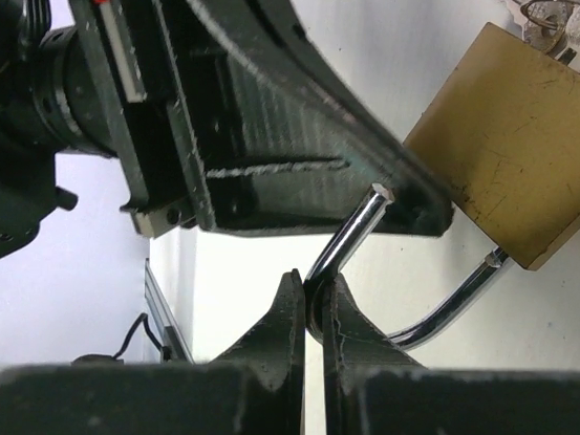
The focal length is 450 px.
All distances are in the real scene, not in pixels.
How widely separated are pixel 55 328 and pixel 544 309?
0.86 m

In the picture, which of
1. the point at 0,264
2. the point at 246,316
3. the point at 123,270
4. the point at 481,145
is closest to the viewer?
the point at 481,145

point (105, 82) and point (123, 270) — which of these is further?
point (123, 270)

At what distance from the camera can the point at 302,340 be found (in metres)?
0.09

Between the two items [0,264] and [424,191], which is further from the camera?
[0,264]

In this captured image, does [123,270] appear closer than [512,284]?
No

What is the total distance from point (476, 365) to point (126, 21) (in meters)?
0.17

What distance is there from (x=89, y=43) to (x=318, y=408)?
0.420 feet

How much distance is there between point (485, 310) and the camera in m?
0.17

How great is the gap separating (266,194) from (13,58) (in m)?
0.12

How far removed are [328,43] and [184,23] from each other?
0.451ft

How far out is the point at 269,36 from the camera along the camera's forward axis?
14.9 centimetres

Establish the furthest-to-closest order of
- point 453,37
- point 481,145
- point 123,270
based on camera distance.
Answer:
point 123,270 → point 453,37 → point 481,145

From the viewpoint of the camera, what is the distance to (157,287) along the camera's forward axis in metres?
0.75

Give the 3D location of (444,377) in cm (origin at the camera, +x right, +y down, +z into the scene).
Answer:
(1.1, 1.2, 3.3)

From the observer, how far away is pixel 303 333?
96mm

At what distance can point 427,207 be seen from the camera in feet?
0.45

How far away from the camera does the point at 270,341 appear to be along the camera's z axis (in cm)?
8.8

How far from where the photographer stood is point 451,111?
0.502 ft

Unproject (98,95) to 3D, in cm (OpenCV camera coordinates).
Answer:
(-6.9, -4.4, 16.9)

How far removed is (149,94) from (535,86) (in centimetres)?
11.7

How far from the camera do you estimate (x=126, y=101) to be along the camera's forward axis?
15.2cm

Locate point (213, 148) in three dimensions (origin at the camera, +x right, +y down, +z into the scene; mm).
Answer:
(-26, -24, 158)
